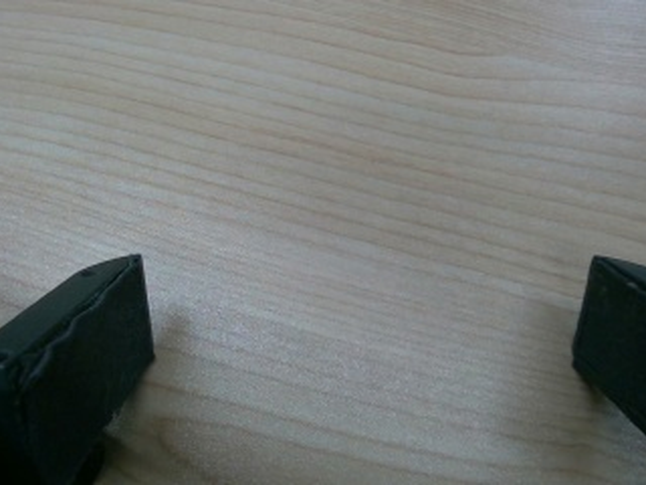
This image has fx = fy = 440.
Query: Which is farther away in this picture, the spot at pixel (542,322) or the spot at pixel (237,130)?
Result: spot at pixel (237,130)
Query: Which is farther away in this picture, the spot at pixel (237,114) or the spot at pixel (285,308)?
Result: spot at pixel (237,114)
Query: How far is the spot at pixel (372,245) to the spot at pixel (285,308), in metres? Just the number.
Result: 0.026
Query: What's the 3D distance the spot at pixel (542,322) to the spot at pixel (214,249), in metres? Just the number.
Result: 0.077
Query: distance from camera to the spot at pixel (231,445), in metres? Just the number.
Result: 0.087
